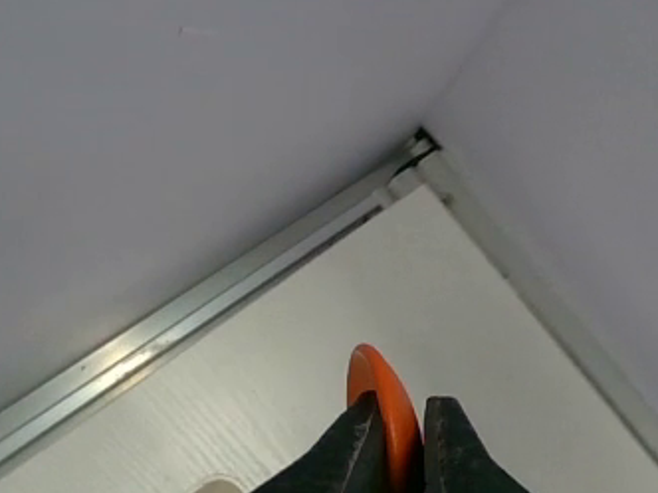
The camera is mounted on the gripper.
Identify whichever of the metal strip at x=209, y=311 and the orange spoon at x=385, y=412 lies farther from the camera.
the metal strip

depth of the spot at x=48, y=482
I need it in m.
0.419 metres

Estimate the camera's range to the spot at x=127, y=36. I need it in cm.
24.1 centimetres

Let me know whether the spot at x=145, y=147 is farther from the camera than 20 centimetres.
yes

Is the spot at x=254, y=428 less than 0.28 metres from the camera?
no

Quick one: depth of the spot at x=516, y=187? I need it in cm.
53.8 centimetres

